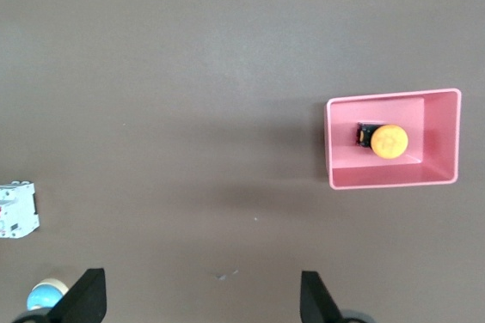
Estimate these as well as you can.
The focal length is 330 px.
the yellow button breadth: 40 mm
